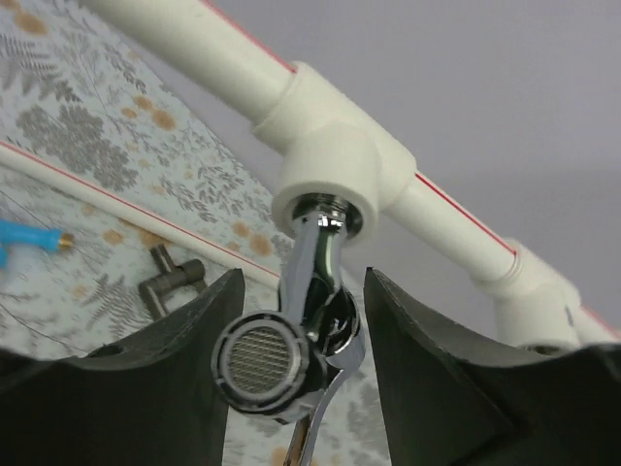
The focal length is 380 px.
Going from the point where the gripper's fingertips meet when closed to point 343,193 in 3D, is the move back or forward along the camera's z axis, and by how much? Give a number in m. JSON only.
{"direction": "back", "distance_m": 0.026}

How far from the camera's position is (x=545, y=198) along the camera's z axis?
1.785ft

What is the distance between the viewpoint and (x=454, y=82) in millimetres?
503

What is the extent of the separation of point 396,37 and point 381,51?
0.026 metres

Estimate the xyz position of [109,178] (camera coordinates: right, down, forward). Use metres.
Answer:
(-0.269, -0.076, 0.509)

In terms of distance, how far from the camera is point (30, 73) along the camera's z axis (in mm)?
507

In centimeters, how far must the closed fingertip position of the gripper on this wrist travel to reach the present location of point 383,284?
3.7

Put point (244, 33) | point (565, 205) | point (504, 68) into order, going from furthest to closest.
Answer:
point (565, 205) > point (504, 68) > point (244, 33)

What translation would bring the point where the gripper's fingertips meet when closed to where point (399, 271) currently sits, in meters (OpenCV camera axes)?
(0.170, 0.051, 0.556)

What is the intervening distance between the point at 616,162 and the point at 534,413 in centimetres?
58.7

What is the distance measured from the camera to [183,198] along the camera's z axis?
0.572 metres

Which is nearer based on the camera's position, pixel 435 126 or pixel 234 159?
pixel 435 126

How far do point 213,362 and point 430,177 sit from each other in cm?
55.5

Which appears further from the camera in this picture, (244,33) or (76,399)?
(244,33)

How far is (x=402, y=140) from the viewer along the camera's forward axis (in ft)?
1.875

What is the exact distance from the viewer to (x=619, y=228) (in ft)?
1.743

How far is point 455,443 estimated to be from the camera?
69mm

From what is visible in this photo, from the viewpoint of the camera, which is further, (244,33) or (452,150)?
(452,150)

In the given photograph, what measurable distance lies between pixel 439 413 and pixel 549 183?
1.860ft

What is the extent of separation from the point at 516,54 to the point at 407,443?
0.514m

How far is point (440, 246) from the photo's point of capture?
185 millimetres

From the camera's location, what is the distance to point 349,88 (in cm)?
55.7

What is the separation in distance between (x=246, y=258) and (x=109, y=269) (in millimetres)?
199

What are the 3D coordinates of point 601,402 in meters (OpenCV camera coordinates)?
(0.029, 0.016, 0.037)

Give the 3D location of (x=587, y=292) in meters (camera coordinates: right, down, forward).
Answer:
(0.447, 0.093, 0.603)

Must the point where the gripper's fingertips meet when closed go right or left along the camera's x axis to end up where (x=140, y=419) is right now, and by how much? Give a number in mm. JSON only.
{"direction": "left", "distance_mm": 24}

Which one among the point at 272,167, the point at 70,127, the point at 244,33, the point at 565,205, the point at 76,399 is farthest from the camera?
the point at 272,167
